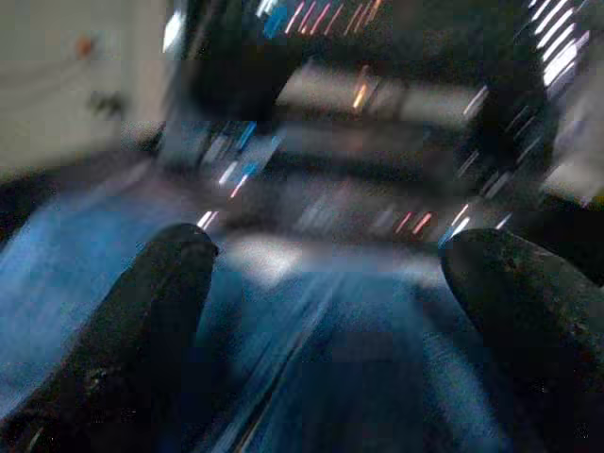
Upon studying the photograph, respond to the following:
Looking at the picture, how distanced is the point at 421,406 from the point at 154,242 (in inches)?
2.68

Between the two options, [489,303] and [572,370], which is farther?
[489,303]

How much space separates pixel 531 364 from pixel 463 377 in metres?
0.018

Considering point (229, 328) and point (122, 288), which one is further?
point (229, 328)

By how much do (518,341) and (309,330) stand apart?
52 millimetres

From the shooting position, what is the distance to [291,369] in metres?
0.095

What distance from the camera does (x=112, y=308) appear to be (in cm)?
6.5

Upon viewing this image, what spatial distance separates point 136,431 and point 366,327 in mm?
64

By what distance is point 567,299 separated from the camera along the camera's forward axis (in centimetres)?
6.5

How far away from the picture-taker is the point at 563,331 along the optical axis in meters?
0.063

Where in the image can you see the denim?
[85, 264]

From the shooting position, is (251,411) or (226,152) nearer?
(251,411)

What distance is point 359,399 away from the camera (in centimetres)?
8.9

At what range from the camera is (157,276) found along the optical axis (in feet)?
0.234

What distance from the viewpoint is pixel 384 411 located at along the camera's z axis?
0.280 ft

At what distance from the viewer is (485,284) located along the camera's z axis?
0.085m

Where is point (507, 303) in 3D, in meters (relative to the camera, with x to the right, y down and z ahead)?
(0.042, 0.017, 0.078)

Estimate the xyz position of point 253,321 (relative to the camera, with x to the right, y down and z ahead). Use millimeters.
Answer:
(-14, 28, 110)
